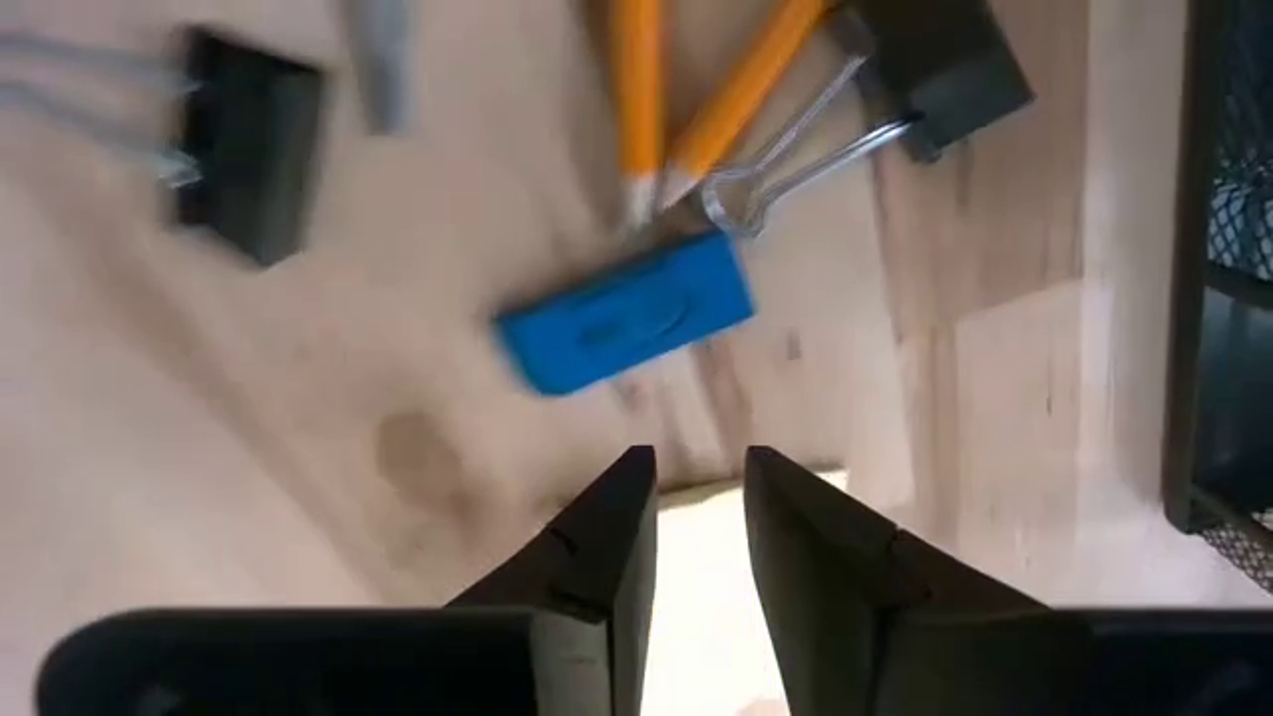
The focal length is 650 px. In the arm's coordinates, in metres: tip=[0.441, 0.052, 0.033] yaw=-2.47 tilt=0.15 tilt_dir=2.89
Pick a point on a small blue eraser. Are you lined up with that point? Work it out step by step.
Small blue eraser: pixel (621, 309)
Where the gripper would land: (683, 373)
Offset right in the image: about -0.013 m
Offset up in the image: about 0.018 m
Image right, in the arm's axes = (cos(yaw), sin(yaw)) = (cos(-2.47), sin(-2.47)) = (-0.783, -0.622)
Image up, in the arm's axes = (-sin(yaw), cos(yaw)) = (0.622, -0.783)
Move = offset right * image right + offset up * image up = -0.013 * (-0.783, -0.622) + 0.018 * (0.622, -0.783) = (0.021, -0.006) m
New position = tip + move = (0.441, 0.052) + (0.021, -0.006) = (0.462, 0.046) m
Distance to move = sqrt(0.021^2 + (-0.006)^2) = 0.022 m
Lined up (within 0.02 m)? 0.022 >= 0.02, so no
